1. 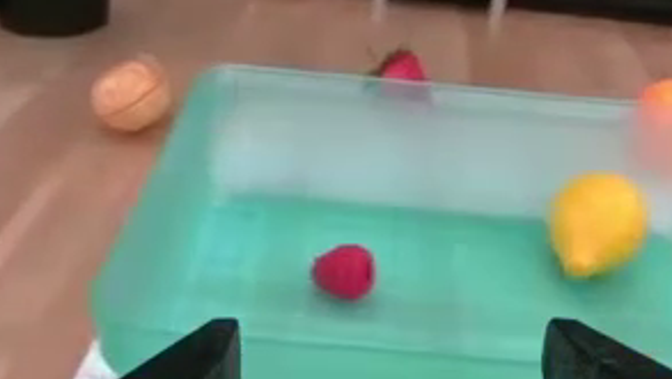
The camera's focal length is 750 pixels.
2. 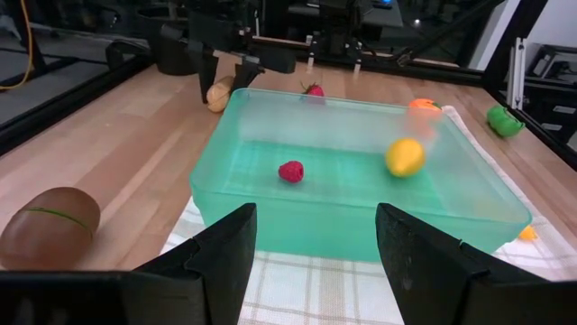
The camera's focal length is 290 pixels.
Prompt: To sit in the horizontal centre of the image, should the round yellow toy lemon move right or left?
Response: left

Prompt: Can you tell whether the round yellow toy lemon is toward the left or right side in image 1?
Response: right

